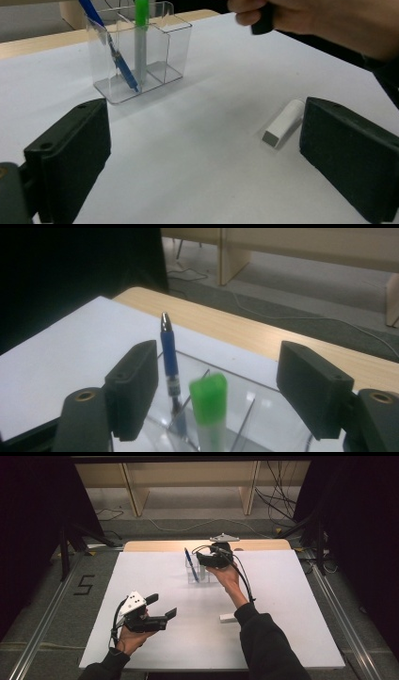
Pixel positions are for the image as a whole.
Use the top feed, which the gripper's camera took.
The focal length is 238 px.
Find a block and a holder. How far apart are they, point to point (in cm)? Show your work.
Block: pixel (282, 123), depth ≈ 29.0 cm
Holder: pixel (141, 65), depth ≈ 29.9 cm
Gap across the image ≈ 18.9 cm
Depth gap = 29.9 − 29.0 = 0.9 cm
Straight-line distance = √(gap across the image² + depth gap²) = √(18.9² + 0.9²) = 18.9 cm
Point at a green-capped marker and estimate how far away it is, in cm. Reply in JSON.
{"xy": [141, 32], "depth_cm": 27.0}
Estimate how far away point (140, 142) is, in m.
0.263
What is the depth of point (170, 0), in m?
1.538
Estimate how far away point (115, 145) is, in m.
0.254
